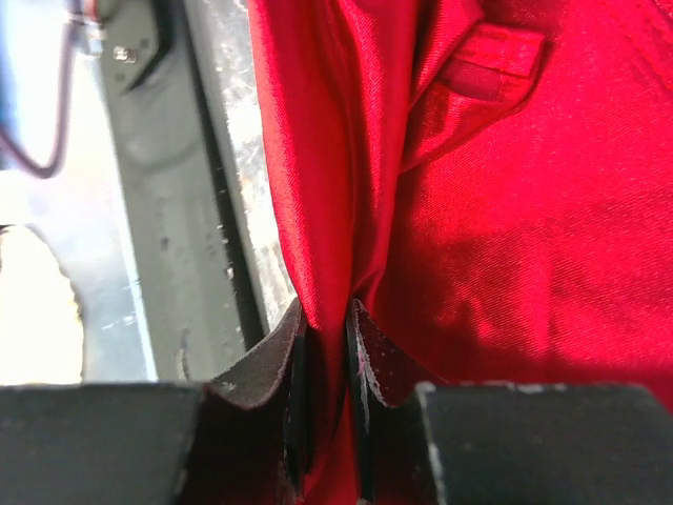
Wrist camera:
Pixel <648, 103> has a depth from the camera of 0.091 meters.
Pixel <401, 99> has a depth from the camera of 0.120 meters.
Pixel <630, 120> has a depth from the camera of 0.093 meters.
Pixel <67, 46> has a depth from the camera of 0.357 meters.
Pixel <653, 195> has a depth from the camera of 0.091 meters.
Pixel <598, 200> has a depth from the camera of 0.099 meters.
